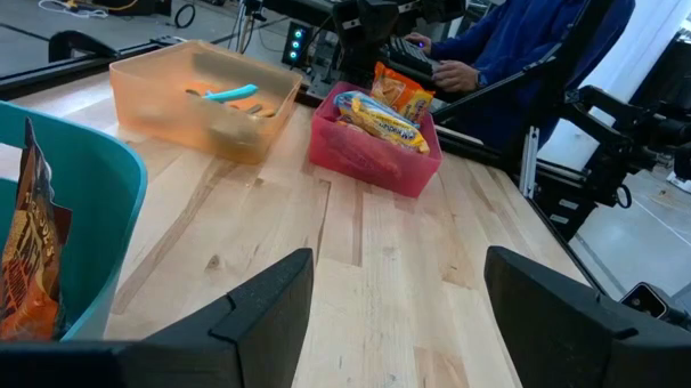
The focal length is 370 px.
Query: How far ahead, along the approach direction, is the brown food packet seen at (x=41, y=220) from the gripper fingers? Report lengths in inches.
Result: Approximately 1.5 in.
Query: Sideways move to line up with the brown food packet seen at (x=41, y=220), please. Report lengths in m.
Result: 0.143 m left, roughly.
